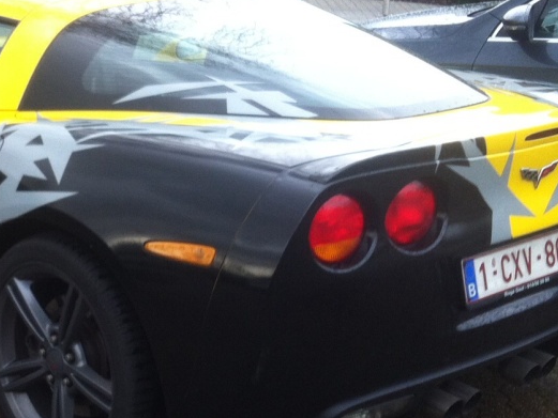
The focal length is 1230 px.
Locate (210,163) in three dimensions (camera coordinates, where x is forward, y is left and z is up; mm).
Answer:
(3071, 171, 114)

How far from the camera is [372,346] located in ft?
10.0

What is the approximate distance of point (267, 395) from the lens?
2.98 meters

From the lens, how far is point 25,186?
11.2ft

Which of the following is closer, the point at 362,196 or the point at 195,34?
the point at 362,196

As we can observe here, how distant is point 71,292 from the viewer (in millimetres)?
3331

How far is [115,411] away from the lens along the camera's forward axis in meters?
3.22

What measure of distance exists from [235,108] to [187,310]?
2.33 ft

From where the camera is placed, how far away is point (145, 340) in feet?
10.4

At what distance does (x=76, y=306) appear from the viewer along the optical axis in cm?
332

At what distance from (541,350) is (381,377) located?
33.4 inches

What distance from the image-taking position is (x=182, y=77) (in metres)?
3.59

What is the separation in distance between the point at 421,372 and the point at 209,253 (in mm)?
658

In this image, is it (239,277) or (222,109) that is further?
(222,109)

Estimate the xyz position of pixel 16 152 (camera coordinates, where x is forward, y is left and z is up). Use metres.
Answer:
(3.50, 0.75, 0.16)

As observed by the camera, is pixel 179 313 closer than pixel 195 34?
Yes

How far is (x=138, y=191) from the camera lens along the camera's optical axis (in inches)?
124

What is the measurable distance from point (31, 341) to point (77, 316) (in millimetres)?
280

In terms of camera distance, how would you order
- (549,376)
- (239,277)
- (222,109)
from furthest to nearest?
(549,376)
(222,109)
(239,277)

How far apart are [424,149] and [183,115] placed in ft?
2.30

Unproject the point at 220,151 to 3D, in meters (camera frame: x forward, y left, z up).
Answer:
(3.11, 0.15, 0.15)

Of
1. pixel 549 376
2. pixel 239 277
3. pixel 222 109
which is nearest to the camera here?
pixel 239 277

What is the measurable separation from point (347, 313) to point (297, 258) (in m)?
0.22
